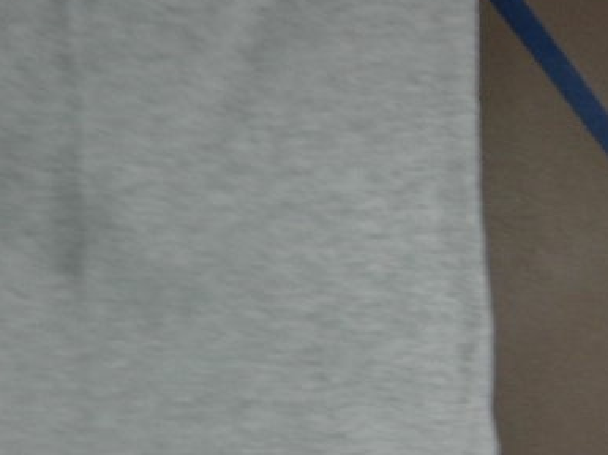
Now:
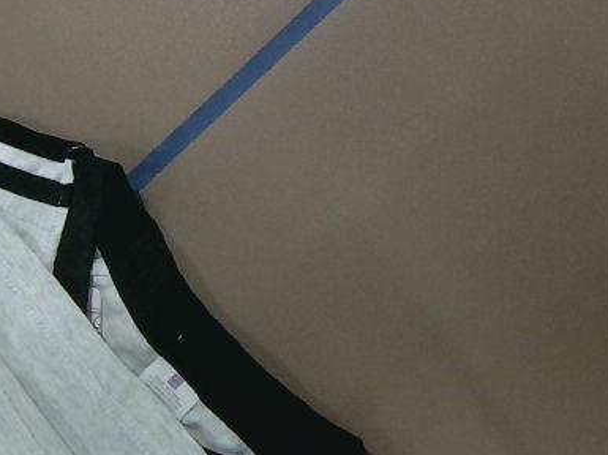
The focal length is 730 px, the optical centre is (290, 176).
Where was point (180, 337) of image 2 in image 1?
out of view
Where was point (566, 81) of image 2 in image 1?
out of view
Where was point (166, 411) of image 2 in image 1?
out of view
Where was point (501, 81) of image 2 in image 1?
out of view
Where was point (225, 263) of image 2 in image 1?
out of view
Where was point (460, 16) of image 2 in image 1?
out of view
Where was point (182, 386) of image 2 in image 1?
out of view
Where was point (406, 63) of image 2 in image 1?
out of view
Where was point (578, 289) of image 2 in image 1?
out of view
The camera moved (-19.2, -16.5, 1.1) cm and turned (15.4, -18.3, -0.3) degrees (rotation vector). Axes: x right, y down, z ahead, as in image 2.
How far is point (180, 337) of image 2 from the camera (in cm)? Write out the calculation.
Same point in image 1: out of view, so can't triangulate
Estimated depth ≈ 31.7 cm
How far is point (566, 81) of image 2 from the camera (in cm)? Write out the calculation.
Same point in image 1: out of view, so can't triangulate
Estimated depth ≈ 30.6 cm
